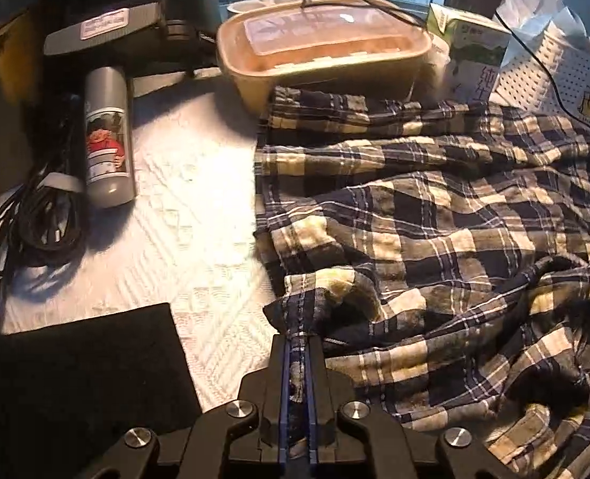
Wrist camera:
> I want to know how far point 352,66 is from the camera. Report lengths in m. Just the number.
0.206
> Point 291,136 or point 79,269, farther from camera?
point 291,136
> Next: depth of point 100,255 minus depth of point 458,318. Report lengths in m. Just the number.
0.027
